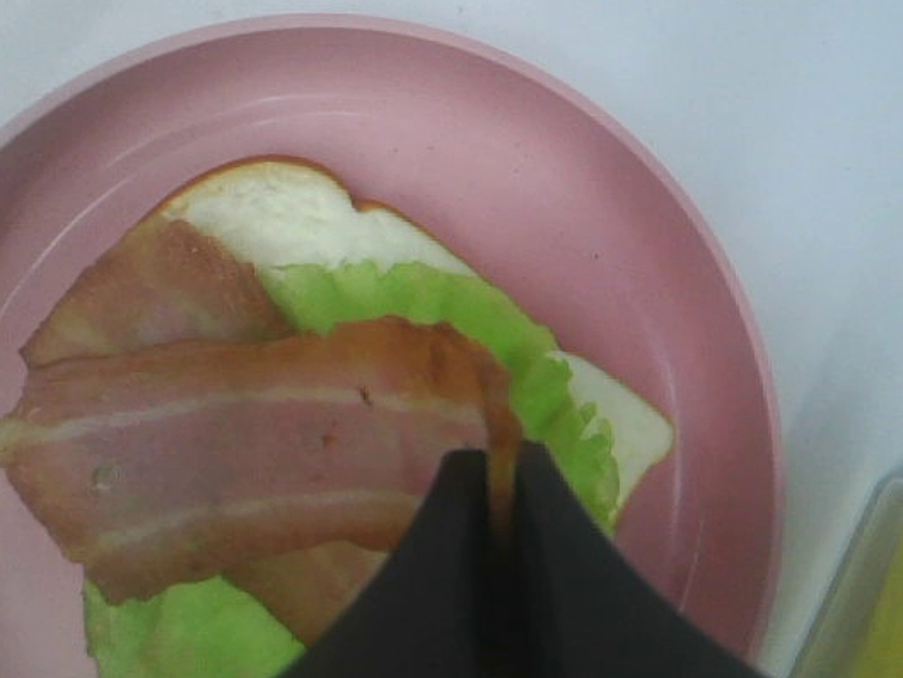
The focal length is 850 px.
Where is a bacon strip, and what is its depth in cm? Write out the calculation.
Position in the image: (171, 463)
Endpoints: (237, 343), (279, 552)
Span in pixels = sqrt((279 - 237)^2 + (552 - 343)^2) = 213 px
Physical span: about 4.3 cm
Depth = focal length * physical span / span in pixels = 850 * 4.3 / 213 = 17.2 cm
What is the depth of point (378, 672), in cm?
6.8
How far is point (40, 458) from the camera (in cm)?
16.3
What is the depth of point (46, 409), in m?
0.16
